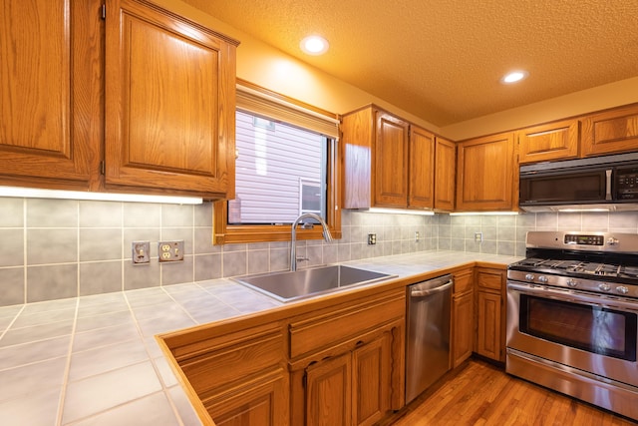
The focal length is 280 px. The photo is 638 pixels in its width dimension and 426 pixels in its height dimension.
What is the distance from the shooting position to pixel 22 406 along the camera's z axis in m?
0.51

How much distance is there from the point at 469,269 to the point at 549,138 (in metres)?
1.28

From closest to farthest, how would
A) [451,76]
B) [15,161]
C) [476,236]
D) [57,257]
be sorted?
1. [15,161]
2. [57,257]
3. [451,76]
4. [476,236]

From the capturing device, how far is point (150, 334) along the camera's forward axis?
849 mm

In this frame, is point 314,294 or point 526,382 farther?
point 526,382

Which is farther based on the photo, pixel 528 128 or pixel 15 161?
pixel 528 128

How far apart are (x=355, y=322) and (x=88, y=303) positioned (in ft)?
3.86

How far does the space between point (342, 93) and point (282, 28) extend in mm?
748

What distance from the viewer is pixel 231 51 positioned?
131 cm

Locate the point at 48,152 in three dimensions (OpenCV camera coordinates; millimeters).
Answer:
(-873, -196, 889)

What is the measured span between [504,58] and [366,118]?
3.29 ft

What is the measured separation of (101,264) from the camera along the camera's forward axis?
125 cm

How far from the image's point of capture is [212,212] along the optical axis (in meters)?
1.57

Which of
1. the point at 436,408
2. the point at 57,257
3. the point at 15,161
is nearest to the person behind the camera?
the point at 15,161

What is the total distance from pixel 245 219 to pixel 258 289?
57 centimetres

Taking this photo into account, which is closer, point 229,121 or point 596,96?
point 229,121

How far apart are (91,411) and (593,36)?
2759mm

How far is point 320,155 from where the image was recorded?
2221 mm

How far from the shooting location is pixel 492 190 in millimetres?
2600

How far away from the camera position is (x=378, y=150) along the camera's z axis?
6.72 feet

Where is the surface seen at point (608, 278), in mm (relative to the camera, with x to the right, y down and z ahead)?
(1828, 415, 1739)

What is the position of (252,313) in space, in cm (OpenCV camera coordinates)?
(-25, 38, 104)

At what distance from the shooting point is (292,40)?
1758mm
